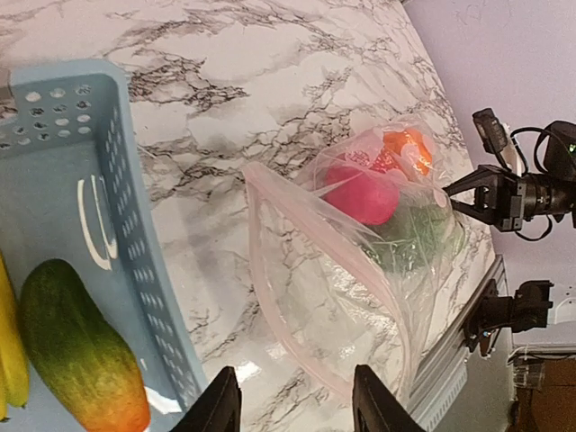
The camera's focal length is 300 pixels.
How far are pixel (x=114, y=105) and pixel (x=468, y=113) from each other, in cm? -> About 74.1 cm apart.
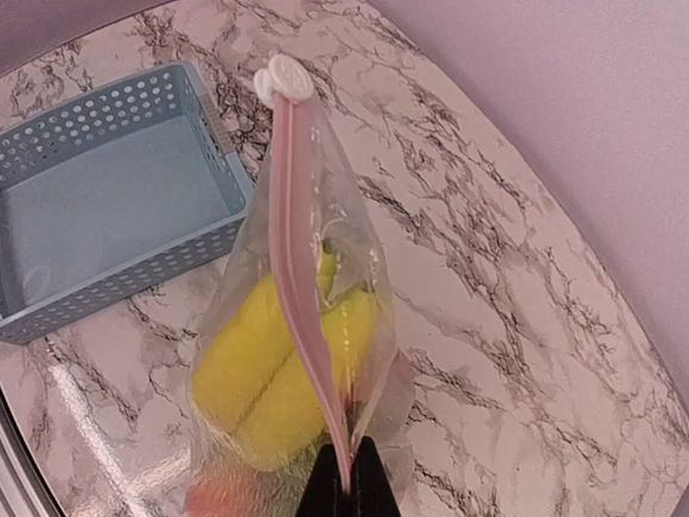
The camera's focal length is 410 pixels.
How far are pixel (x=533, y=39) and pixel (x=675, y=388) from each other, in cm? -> About 55.7 cm apart.
